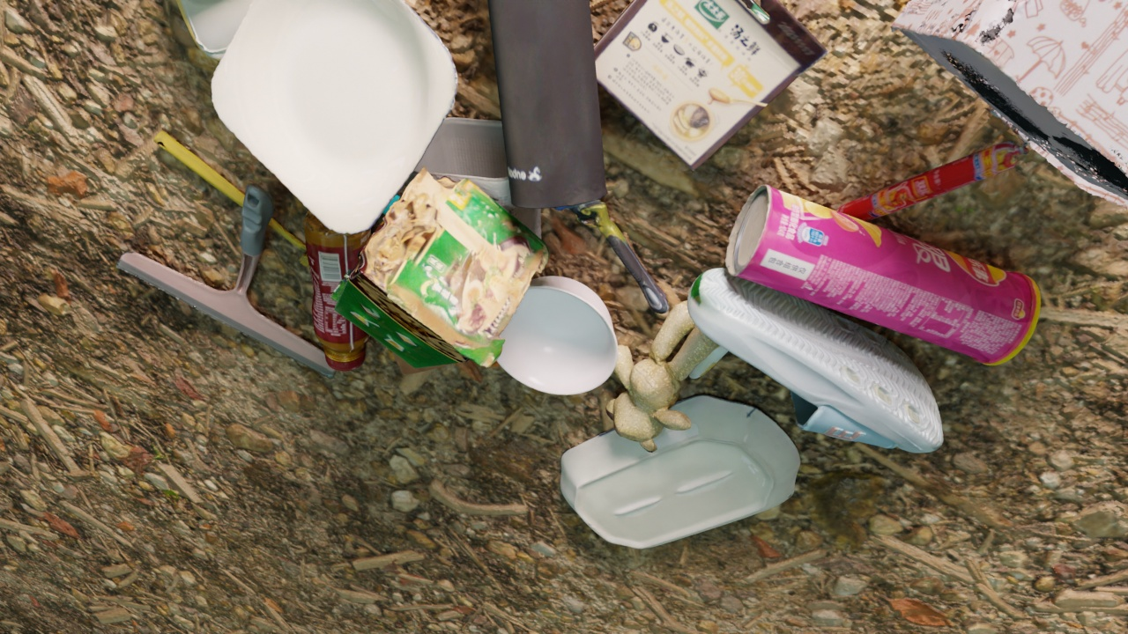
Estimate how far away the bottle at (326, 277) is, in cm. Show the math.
Edges: (336, 232), (336, 370)
Actual span across the view: about 13.1 cm
Span in the image = 370 - 232 = 138 px
Focal length: about 810 px
Distance = focal length * actual span / span in the image = 810 * 13.1 / 138 = 76.9 cm
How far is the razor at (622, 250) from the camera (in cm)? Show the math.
Edges: (570, 206), (669, 309)
Actual span across the view: about 12.0 cm
Span in the image = sqrt((669 - 570)^2 + (309 - 206)^2) = 143 px
Distance = focal length * actual span / span in the image = 810 * 12.0 / 143 = 68.0 cm
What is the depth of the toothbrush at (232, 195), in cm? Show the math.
Edges: (157, 134), (304, 250)
Actual span across the view: about 17.7 cm
Span in the image = sqrt((304 - 157)^2 + (250 - 134)^2) = 187 px
Distance = focal length * actual span / span in the image = 810 * 17.7 / 187 = 76.7 cm
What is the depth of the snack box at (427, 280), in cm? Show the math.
Edges: (493, 200), (398, 355)
Actual span across the view: about 13.3 cm
Span in the image = sqrt((493 - 398)^2 + (355 - 200)^2) = 182 px
Distance = focal length * actual span / span in the image = 810 * 13.3 / 182 = 59.2 cm
